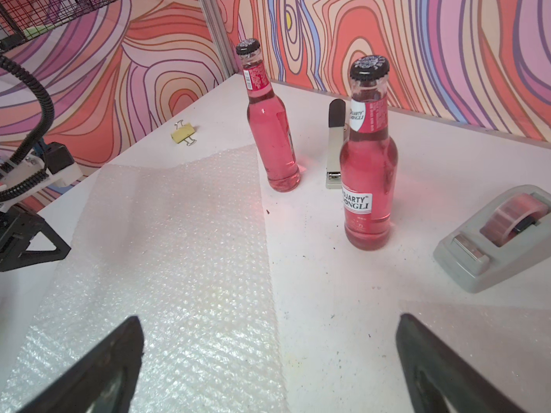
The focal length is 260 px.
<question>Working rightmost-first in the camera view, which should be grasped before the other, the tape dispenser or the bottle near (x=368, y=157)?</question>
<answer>the tape dispenser</answer>
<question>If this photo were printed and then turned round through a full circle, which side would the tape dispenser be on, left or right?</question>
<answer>right</answer>
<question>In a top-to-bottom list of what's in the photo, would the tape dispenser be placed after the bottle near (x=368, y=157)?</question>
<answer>yes</answer>
